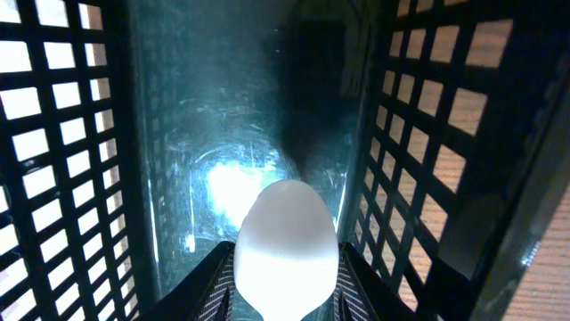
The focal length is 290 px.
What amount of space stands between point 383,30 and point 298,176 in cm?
7.3

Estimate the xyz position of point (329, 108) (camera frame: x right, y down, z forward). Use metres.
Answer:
(0.021, -0.022, 0.127)

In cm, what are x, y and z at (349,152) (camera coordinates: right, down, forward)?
(3.1, -0.3, 13.3)

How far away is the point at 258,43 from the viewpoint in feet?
0.393

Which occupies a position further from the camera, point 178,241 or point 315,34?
point 178,241

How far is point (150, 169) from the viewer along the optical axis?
145 mm

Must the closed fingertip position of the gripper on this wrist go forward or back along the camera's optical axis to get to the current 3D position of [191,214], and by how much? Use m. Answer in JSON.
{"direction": "forward", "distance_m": 0.058}

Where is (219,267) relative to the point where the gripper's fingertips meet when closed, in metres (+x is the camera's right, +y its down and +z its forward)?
(-0.016, -0.008, -0.022)

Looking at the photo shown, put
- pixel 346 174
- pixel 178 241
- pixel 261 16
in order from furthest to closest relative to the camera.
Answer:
pixel 178 241 → pixel 346 174 → pixel 261 16

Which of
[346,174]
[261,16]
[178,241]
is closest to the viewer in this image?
[261,16]

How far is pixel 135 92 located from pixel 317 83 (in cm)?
8.2

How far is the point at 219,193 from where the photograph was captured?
147 millimetres

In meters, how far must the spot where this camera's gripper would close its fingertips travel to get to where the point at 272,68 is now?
0.079

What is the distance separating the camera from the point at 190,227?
6.12 inches

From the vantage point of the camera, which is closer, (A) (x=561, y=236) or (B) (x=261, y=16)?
(B) (x=261, y=16)

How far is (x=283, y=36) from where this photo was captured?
0.118 meters

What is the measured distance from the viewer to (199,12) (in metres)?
0.116

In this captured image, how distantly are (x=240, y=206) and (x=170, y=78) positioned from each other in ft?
0.228

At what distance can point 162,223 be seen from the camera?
156 millimetres

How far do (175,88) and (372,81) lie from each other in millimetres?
87

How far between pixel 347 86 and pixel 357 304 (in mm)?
88

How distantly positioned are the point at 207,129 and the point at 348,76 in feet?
0.223

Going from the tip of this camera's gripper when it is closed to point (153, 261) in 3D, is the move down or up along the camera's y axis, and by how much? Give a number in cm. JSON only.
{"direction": "down", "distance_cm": 2.4}

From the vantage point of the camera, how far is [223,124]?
134mm

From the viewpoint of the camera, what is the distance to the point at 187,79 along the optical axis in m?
0.128

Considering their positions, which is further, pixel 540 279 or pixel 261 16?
pixel 540 279

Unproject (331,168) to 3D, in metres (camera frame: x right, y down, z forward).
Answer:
(0.023, 0.004, 0.137)
